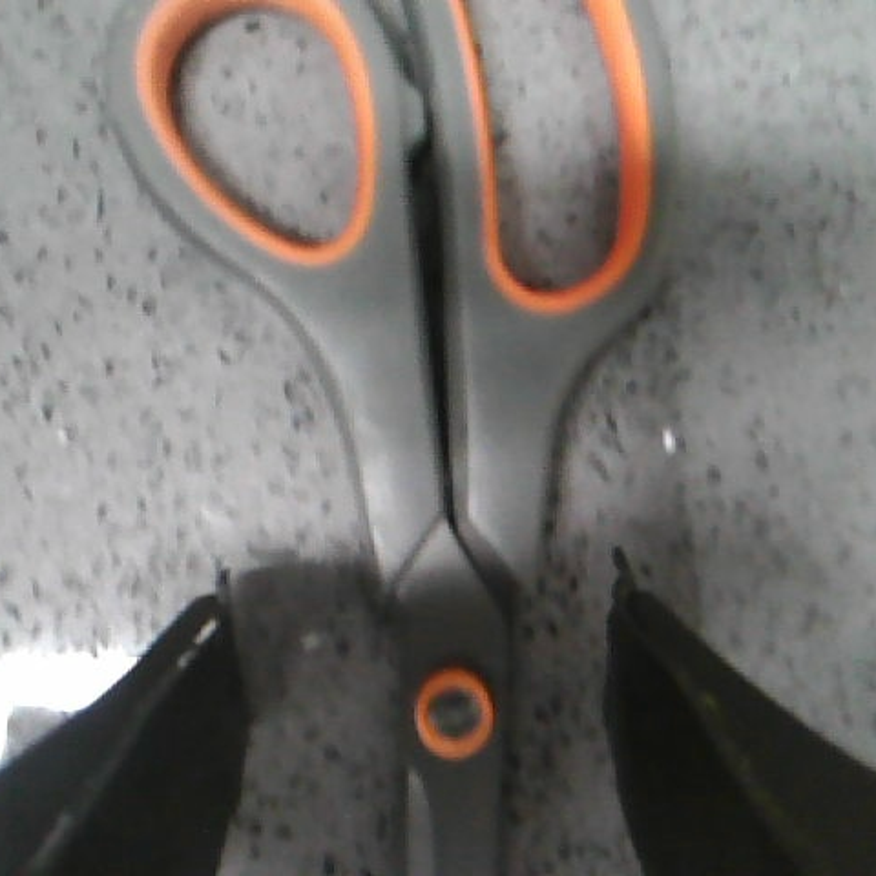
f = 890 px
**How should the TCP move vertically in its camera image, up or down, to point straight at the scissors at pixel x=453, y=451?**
Move up in the image.

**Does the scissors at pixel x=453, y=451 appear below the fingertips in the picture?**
No.

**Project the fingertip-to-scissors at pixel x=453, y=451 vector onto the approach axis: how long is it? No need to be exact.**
About 17 mm along the axis.

